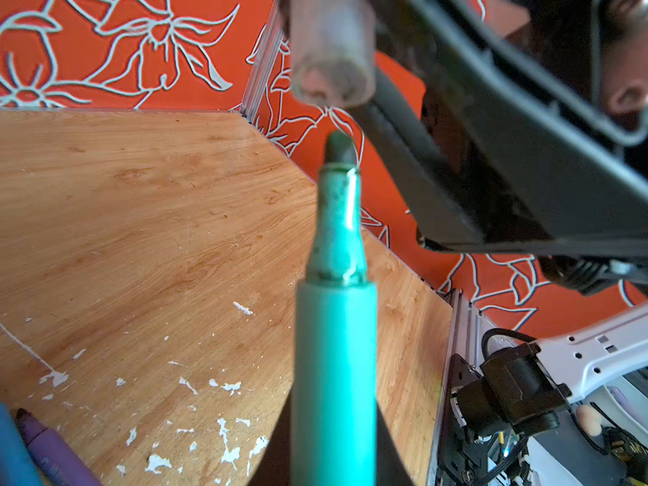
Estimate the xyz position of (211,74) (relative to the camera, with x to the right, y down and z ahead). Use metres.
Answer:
(-0.262, -0.366, 0.623)

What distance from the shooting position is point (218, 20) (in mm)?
556

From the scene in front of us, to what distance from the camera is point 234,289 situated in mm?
367

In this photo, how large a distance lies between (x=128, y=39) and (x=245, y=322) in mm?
493

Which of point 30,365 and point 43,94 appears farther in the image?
point 43,94

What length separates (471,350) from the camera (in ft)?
1.790

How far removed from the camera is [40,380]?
0.738 feet

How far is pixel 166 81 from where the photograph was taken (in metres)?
0.552

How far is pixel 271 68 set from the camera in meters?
0.717

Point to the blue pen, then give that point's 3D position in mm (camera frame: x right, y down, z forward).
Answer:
[0, 438], at (-221, 124, 192)

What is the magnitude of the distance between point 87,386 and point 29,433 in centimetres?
4.0

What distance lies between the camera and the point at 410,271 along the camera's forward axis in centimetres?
62.5

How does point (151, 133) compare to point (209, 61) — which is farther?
point (209, 61)

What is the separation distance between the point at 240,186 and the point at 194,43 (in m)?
0.301

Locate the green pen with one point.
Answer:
[335,336]

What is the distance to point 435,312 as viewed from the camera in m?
0.571

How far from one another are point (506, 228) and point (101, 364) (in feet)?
1.063

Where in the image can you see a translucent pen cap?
[331, 55]

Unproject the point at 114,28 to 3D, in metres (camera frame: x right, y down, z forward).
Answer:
(-0.340, -0.325, 0.432)

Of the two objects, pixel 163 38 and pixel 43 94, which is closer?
pixel 43 94
